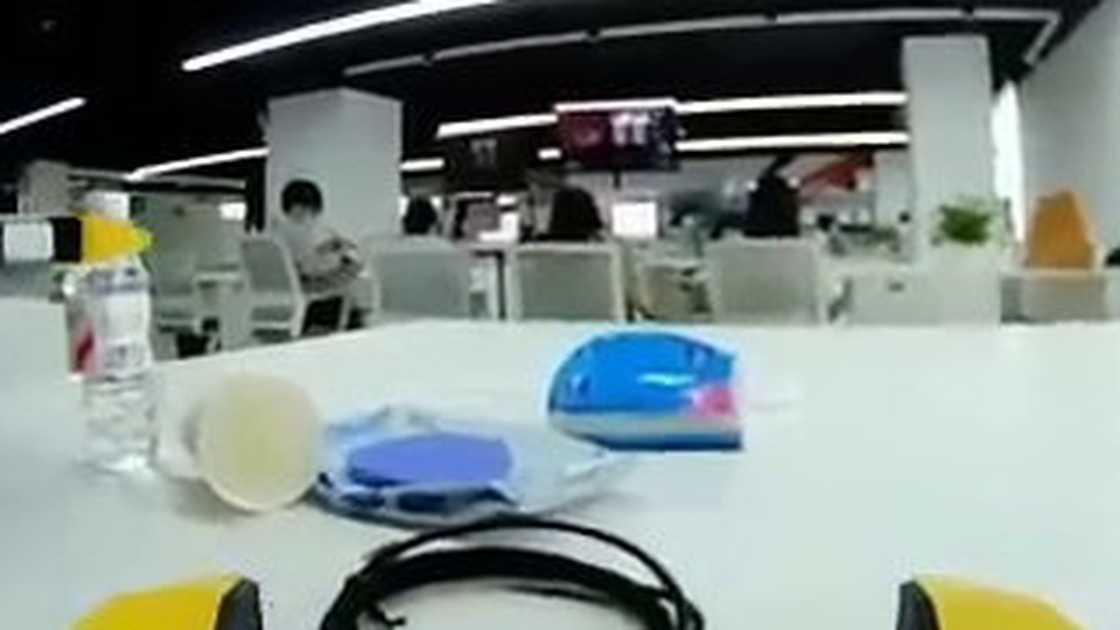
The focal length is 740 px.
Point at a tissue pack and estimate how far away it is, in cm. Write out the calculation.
Position in the image: (645, 390)
Edge pixels: (547, 390), (736, 390)
Span in the image = 736 − 547 = 189 px
Physical span ≈ 13.5 cm
Depth = focal length × physical span ÷ span in the image = 740 × 13.5 ÷ 189 = 52.9 cm
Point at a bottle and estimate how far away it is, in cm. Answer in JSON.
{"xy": [113, 362], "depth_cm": 37.9}
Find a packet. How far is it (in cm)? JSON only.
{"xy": [428, 460], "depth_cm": 40.5}
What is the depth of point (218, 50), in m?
4.739
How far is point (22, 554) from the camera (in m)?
0.255
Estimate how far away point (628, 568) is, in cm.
29.4
